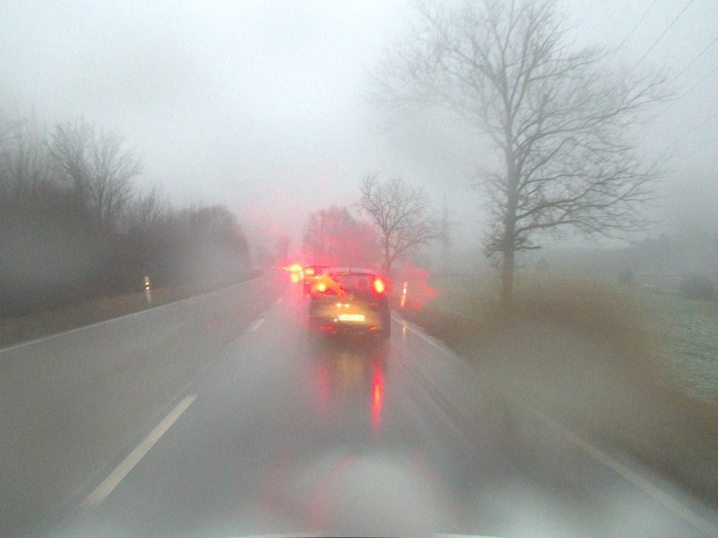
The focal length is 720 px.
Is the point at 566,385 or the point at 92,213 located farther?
the point at 92,213

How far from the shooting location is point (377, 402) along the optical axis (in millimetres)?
13631

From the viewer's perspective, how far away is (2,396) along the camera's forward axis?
27.0ft

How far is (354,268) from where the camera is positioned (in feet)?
45.6

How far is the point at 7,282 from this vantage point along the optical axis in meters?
23.7

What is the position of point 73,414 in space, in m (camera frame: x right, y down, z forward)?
(-2.90, 1.42, 7.30)

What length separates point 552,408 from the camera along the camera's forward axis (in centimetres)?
842

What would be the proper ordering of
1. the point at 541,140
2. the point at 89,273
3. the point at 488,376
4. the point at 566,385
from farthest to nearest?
the point at 89,273 → the point at 541,140 → the point at 488,376 → the point at 566,385

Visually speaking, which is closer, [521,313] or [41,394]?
[41,394]

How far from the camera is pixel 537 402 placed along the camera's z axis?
8.41 meters

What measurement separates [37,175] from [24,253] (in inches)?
286

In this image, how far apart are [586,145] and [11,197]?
20381 mm

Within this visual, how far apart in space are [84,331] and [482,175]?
54.0ft

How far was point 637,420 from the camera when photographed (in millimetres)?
7191

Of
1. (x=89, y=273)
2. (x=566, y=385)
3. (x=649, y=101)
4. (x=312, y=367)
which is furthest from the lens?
(x=89, y=273)

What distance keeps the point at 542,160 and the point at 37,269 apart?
17.8 m

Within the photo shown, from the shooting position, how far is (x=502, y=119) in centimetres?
2648

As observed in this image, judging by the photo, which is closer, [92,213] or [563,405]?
[563,405]

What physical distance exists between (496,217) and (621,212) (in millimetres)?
4638

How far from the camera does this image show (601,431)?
6917 millimetres

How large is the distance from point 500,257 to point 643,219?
5227mm

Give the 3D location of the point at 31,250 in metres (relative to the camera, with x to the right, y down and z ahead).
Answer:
(-11.07, -0.59, 24.20)

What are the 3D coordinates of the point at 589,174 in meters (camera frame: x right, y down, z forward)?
(8.03, -3.14, 25.50)
